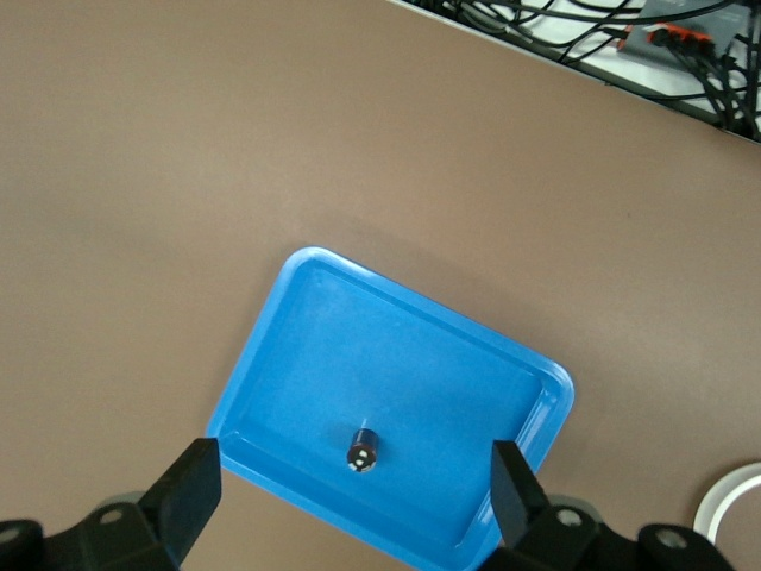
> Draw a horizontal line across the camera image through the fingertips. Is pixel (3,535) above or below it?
below
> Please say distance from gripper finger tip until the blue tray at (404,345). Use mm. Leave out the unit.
349
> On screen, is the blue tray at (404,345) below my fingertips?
no
